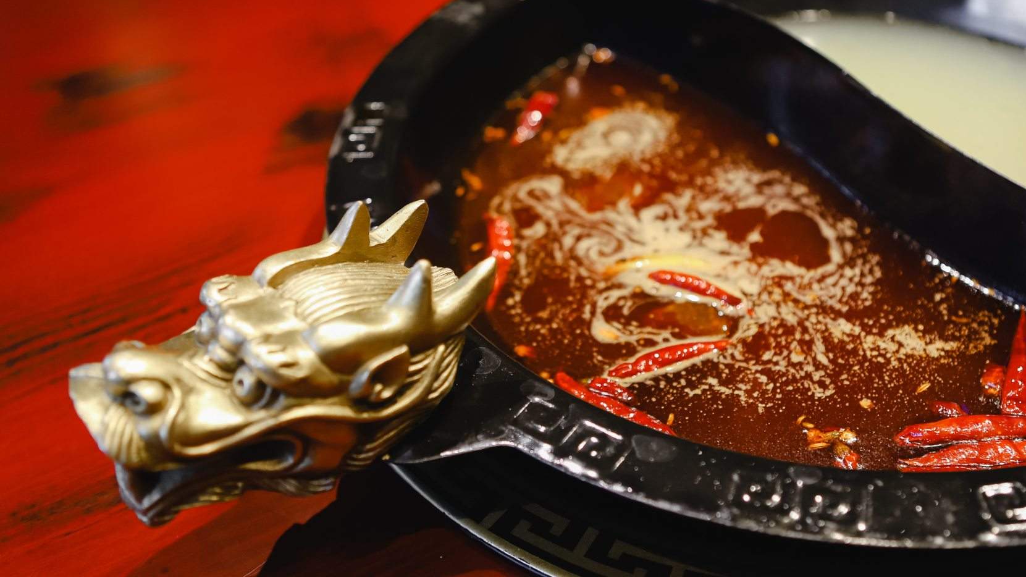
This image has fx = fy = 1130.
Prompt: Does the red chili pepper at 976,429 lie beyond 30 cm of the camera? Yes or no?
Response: yes

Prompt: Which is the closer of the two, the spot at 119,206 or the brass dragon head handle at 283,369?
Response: brass dragon head handle at 283,369

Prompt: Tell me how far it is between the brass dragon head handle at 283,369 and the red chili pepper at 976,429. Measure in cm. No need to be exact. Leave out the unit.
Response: 22

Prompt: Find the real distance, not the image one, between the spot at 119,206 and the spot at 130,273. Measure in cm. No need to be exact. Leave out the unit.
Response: 4

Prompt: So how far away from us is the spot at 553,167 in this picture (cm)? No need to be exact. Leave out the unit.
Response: 48

